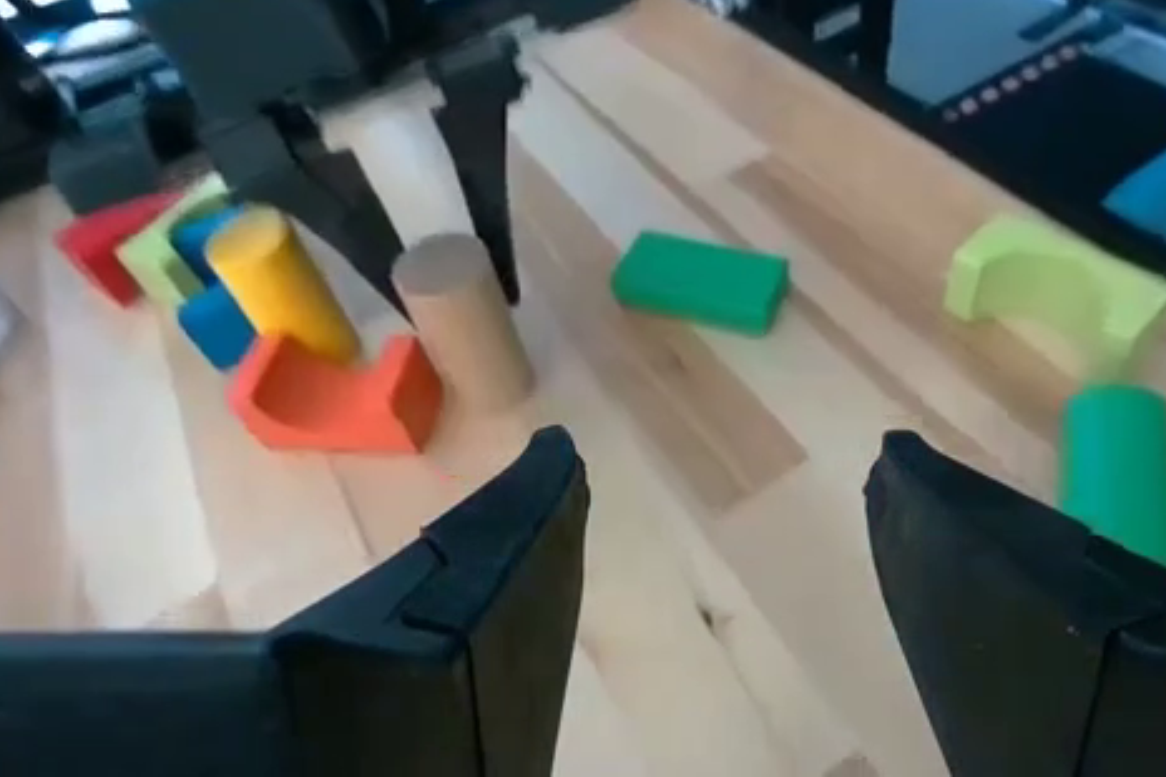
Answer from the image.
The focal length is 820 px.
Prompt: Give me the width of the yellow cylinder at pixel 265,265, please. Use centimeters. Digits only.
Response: 2.8

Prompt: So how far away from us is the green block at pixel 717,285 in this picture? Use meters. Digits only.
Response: 0.292

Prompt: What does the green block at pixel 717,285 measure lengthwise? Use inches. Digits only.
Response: 2.4

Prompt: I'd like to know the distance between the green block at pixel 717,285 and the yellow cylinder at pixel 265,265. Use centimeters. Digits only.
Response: 15.3

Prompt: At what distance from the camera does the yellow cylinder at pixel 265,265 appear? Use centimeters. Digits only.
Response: 26.7

